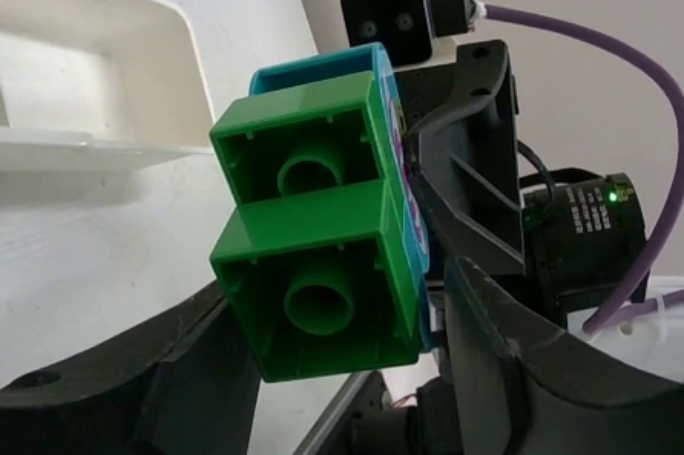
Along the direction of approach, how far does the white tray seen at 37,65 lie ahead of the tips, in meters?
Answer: 0.188 meters
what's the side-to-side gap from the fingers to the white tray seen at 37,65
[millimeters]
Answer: left by 190 millimeters
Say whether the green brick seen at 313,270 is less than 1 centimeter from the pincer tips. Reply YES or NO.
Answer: NO
